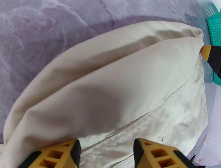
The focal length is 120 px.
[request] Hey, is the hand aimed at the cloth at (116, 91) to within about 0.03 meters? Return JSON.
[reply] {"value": false}
